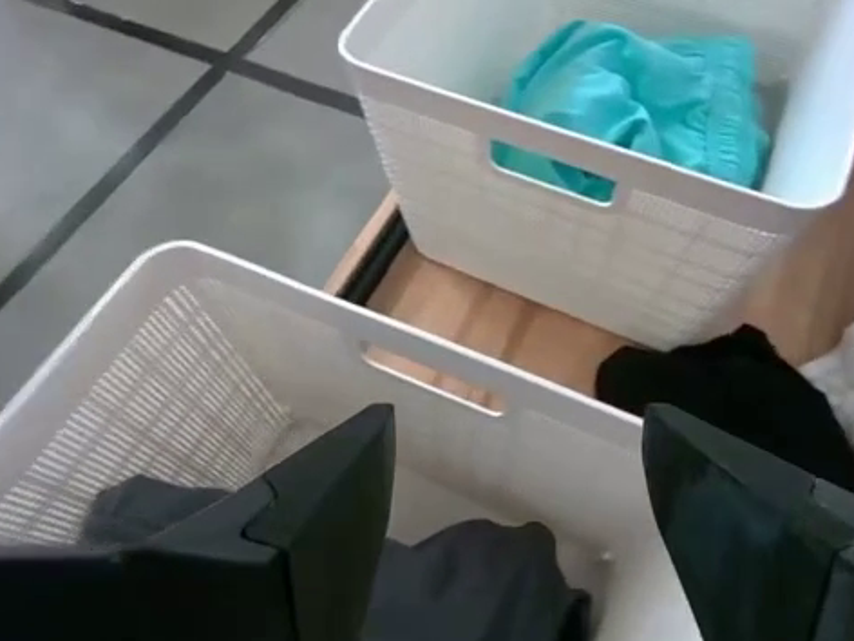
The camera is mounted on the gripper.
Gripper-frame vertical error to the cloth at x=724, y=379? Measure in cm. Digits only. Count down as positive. +12.9
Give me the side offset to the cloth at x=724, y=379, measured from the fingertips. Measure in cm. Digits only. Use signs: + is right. +17.9
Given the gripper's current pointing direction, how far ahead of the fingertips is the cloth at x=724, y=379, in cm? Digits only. 30.7
